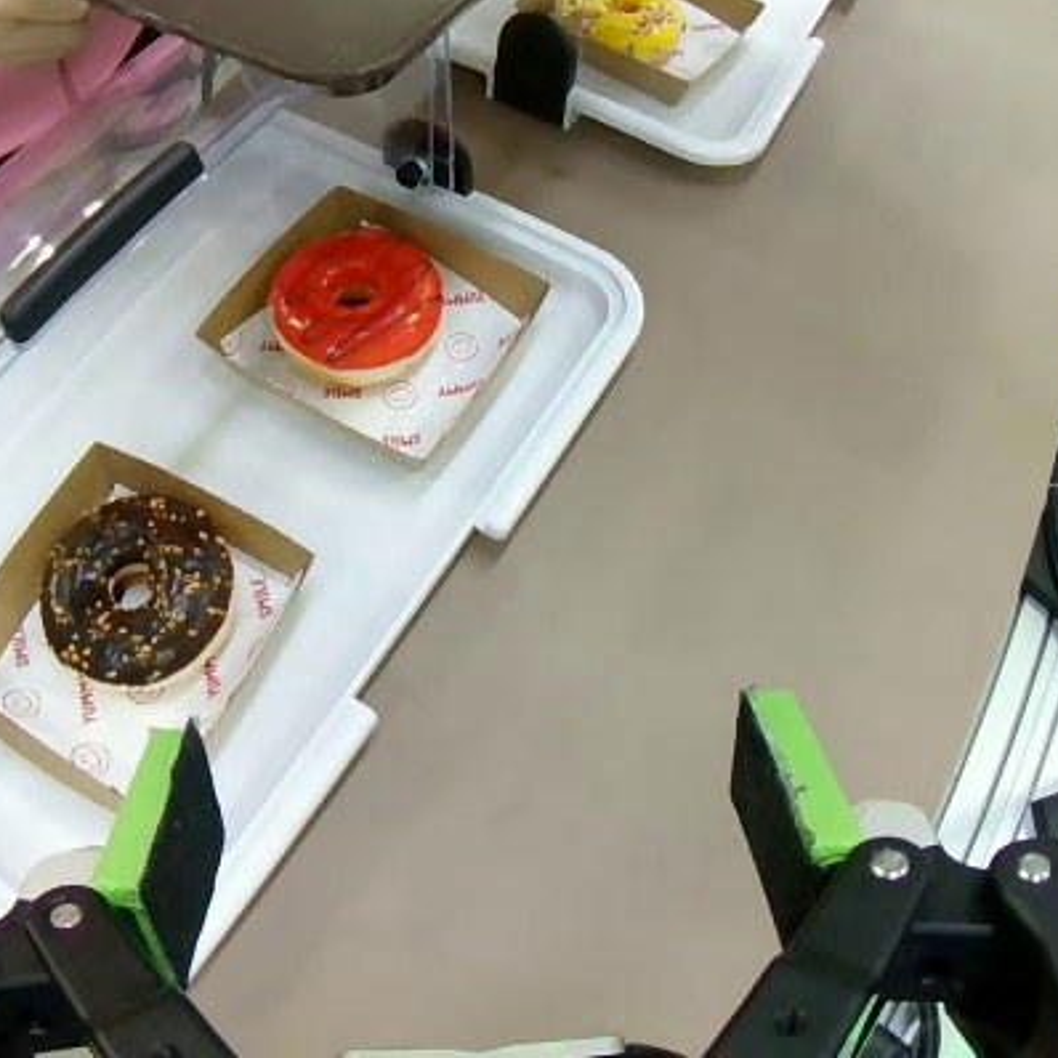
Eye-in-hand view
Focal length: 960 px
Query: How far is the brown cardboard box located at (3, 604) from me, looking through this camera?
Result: 0.416 metres, roughly.
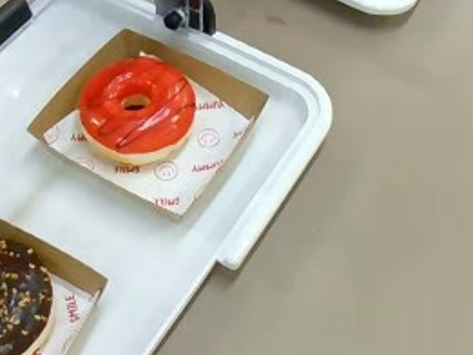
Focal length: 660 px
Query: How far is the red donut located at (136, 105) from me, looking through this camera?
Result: 0.503 metres, roughly.
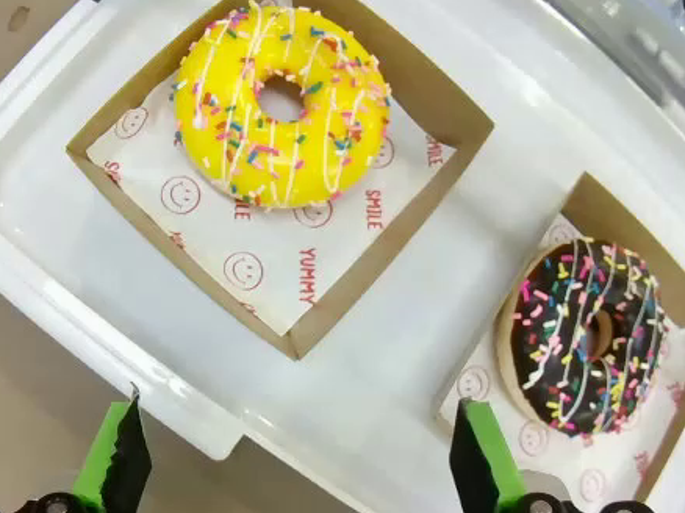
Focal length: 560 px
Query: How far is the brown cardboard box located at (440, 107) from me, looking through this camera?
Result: 0.252 metres, roughly.
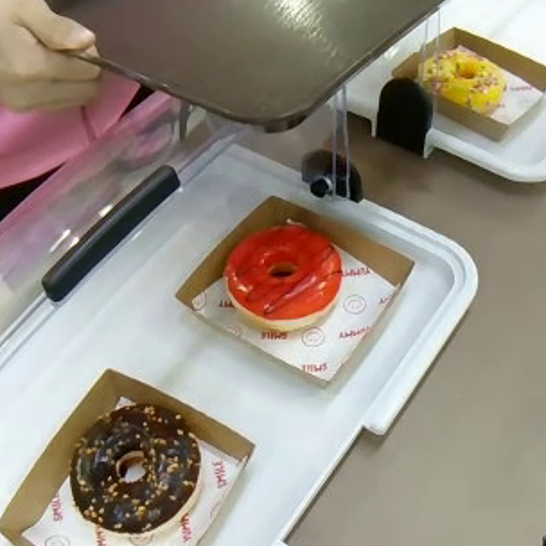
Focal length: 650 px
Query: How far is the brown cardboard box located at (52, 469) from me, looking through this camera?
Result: 0.419 metres, roughly.
